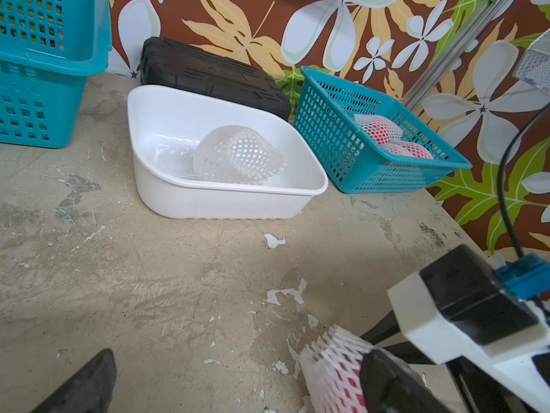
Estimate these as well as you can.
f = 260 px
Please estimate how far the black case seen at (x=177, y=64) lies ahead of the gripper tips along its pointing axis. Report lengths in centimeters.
36.1
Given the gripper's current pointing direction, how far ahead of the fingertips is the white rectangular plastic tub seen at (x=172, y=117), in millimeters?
299
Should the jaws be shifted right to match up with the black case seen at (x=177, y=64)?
no
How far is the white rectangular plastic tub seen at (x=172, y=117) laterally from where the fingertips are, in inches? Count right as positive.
-3.6
